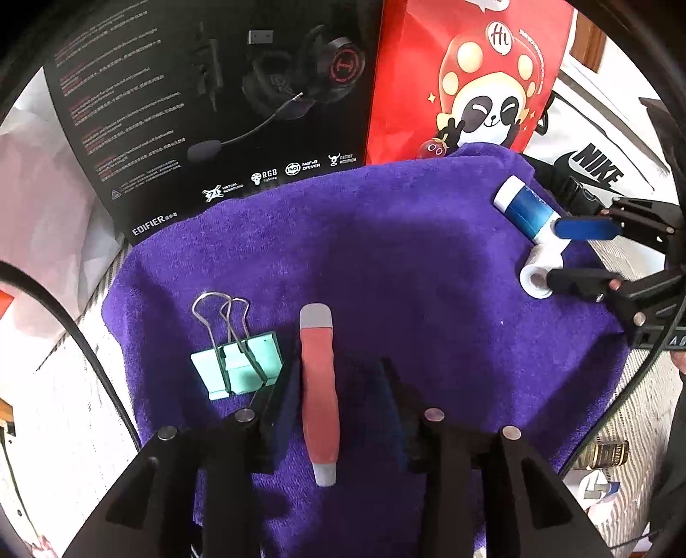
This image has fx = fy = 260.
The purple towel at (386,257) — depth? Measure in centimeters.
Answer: 16.0 cm.
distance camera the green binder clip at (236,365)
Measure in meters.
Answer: 0.111 m.
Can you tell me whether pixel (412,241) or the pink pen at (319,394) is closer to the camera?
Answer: The pink pen at (319,394).
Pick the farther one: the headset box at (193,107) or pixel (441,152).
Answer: Pixel (441,152).
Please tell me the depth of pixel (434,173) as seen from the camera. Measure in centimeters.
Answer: 17.1 cm.
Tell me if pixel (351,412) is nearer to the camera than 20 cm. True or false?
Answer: True.
